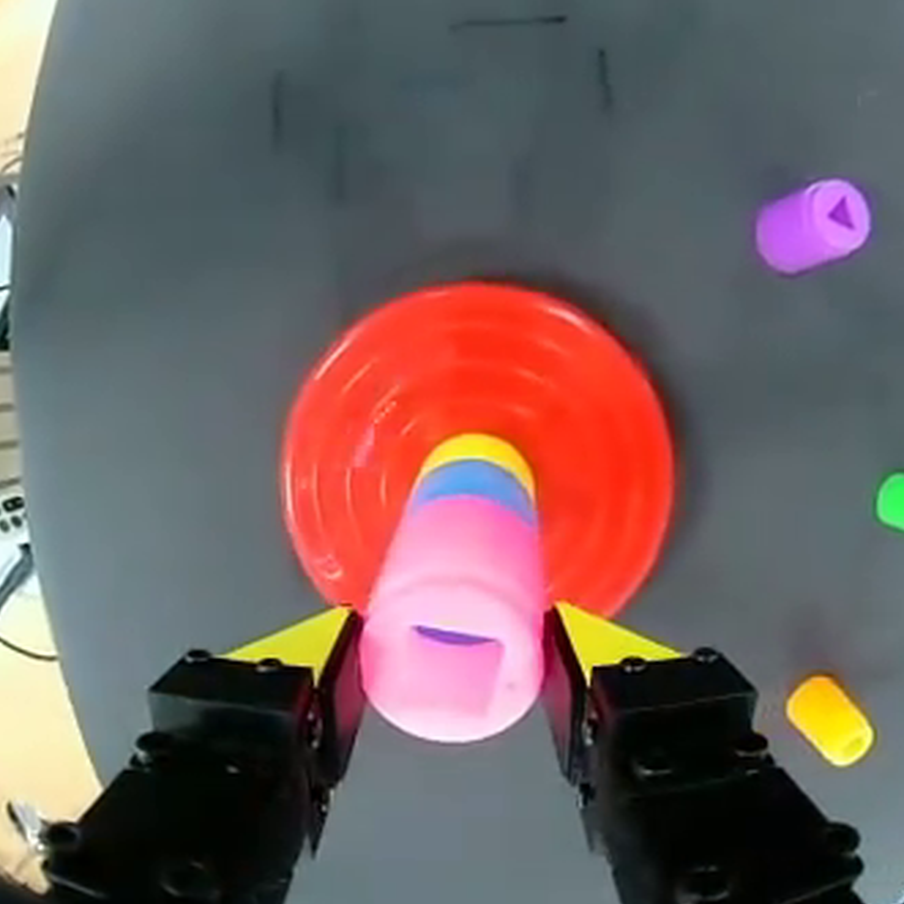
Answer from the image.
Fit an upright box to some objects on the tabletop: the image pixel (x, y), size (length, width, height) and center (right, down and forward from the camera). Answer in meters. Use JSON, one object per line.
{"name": "purple cylinder", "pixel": [826, 222], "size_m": [0.037, 0.033, 0.047], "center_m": [0.155, -0.094, 0.202]}

